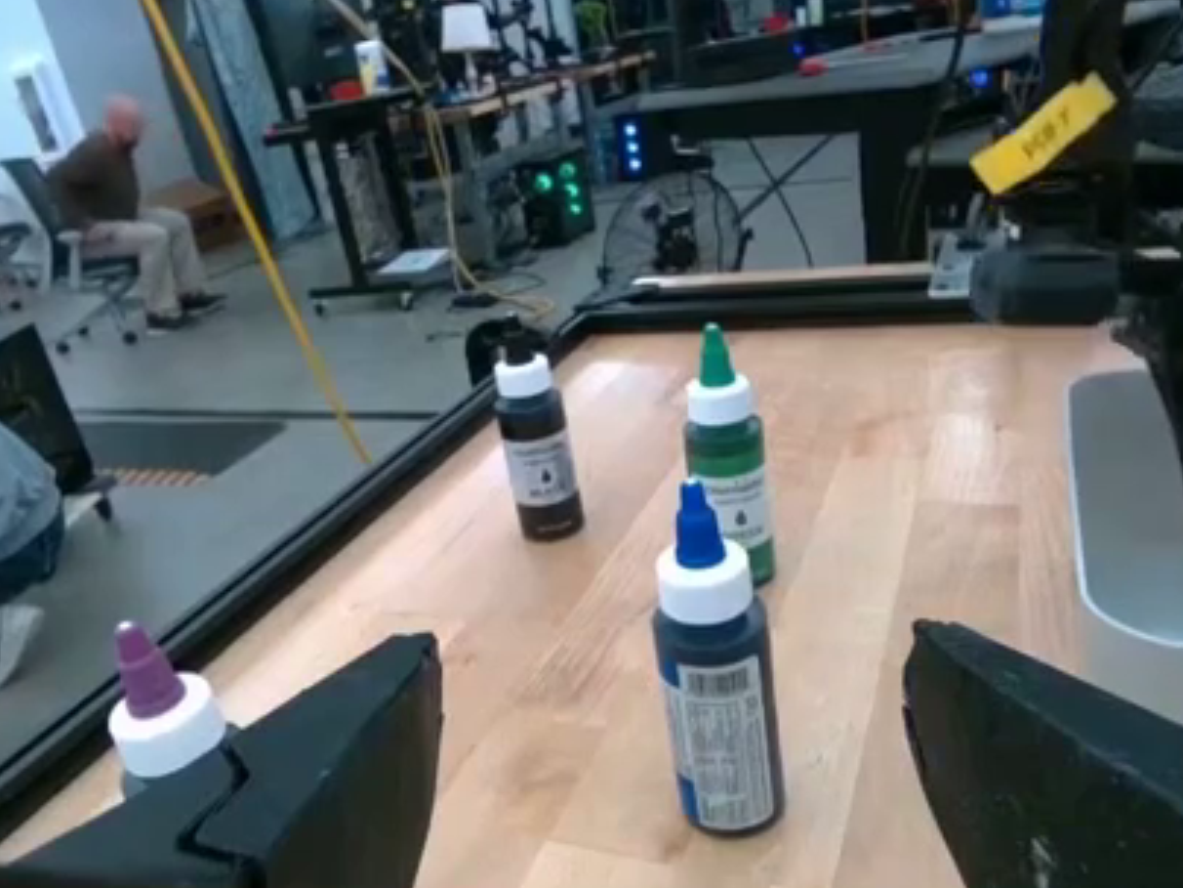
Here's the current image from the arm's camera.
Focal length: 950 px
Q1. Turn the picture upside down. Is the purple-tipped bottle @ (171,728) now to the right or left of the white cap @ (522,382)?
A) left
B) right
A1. B)

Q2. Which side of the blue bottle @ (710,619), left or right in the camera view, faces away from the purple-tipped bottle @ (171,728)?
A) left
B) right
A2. B)

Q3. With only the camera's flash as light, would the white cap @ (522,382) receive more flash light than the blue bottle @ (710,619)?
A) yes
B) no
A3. B)

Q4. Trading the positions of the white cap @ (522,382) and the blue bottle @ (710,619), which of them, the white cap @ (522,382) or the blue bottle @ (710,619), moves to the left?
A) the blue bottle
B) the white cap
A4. A)

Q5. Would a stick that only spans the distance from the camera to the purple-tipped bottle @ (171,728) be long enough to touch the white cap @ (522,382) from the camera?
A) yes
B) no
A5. B)

